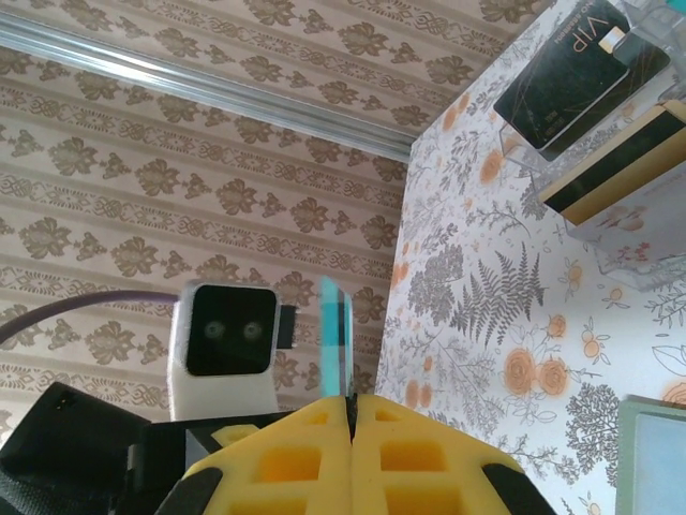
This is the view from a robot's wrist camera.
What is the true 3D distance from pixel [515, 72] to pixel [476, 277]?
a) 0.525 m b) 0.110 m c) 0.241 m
c)

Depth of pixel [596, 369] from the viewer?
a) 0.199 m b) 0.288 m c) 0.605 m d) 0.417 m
b)

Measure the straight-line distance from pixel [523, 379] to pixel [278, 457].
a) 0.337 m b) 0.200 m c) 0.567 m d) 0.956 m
a)

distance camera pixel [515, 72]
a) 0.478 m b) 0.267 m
a)

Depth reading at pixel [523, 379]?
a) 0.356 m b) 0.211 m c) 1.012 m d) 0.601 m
a)

